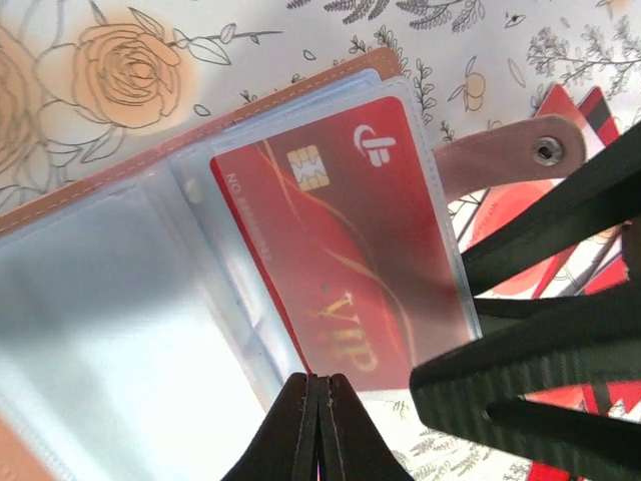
d_depth(point (296, 109), point (568, 461))	38 millimetres
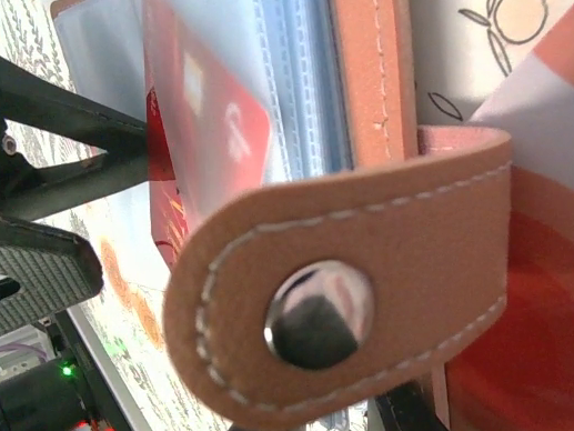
d_depth(point (54, 367), point (380, 280))	361 millimetres
